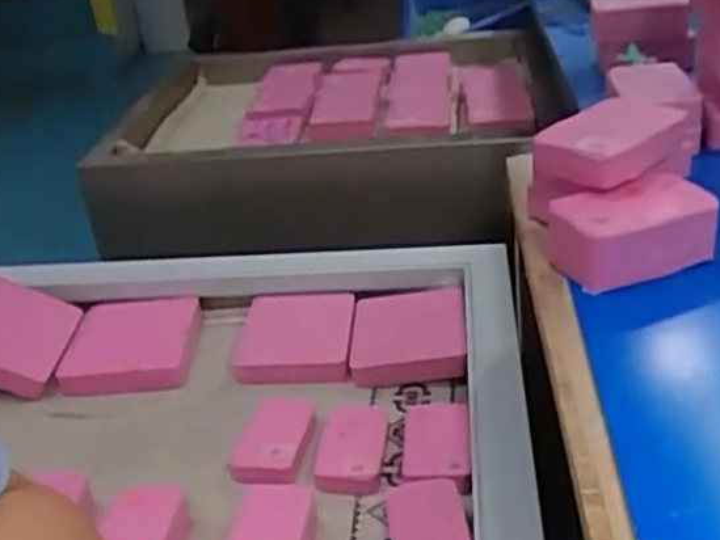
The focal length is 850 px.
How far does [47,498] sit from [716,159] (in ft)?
1.320

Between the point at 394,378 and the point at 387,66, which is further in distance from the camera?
the point at 387,66

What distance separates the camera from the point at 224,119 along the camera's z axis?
1.214m

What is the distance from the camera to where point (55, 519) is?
309mm

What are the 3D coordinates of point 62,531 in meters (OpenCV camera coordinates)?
(-0.106, 0.094, 0.304)

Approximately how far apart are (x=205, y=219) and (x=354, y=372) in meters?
0.262

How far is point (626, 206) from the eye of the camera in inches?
15.73

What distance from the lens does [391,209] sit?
839mm

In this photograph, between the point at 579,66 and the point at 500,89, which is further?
the point at 500,89

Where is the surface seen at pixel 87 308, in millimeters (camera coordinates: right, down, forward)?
(-247, 35, 771)

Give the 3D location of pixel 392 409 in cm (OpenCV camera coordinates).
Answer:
(2.5, 10.6, 64.8)

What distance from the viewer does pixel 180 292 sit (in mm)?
782

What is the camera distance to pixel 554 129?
1.398ft

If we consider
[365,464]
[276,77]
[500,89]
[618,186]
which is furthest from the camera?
[276,77]

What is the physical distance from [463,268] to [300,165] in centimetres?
22.8

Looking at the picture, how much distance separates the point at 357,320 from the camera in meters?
0.723

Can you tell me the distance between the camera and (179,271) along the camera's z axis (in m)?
0.792

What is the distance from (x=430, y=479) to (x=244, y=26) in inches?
36.96

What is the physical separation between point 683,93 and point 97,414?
18.80 inches

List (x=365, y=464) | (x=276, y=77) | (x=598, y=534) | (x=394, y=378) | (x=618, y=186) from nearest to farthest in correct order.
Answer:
(x=598, y=534) → (x=618, y=186) → (x=365, y=464) → (x=394, y=378) → (x=276, y=77)

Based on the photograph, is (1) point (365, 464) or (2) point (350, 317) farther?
(2) point (350, 317)

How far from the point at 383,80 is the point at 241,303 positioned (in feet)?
1.531

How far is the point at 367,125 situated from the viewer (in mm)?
914
